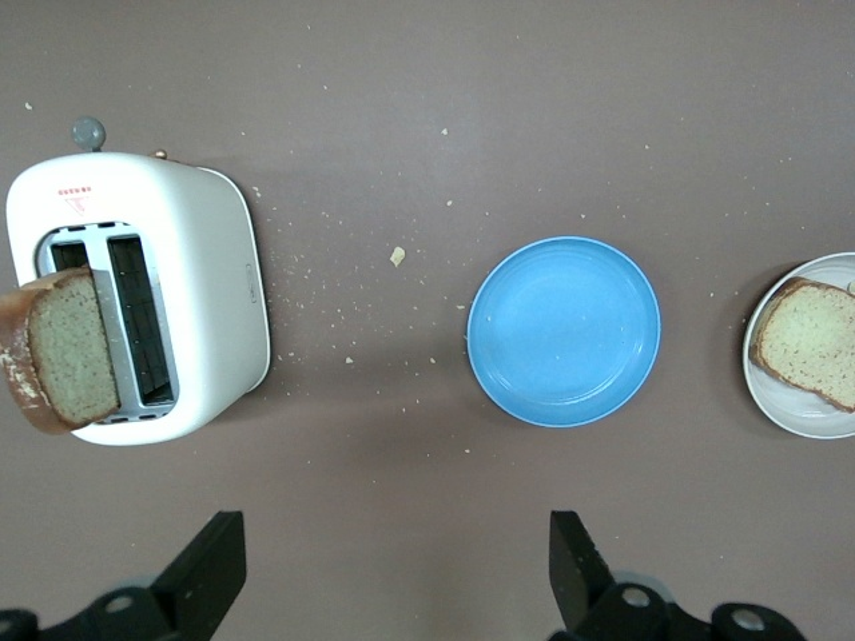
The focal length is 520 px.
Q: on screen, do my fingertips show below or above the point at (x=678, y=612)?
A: above
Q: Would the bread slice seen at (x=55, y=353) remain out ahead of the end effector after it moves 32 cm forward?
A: no
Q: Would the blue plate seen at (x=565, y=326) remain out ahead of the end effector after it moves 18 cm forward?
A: yes
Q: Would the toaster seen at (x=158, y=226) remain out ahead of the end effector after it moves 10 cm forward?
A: yes
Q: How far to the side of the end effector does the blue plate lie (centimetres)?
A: right 15.1
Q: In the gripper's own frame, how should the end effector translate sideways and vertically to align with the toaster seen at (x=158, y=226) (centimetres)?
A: left 18.8, up 11.6
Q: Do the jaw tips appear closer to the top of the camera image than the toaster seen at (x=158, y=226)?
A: no
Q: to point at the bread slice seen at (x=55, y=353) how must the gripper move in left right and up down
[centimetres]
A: left 23.6, up 2.9
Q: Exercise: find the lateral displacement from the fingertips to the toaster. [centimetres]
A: left 18.8
